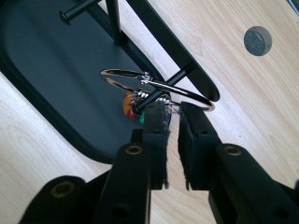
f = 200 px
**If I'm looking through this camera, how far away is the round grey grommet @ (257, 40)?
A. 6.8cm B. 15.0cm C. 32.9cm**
C

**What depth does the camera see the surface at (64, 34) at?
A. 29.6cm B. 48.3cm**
A

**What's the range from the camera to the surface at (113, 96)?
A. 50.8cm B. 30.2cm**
B

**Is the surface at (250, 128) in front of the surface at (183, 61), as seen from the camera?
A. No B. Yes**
A

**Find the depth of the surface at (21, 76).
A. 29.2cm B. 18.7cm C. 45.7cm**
A

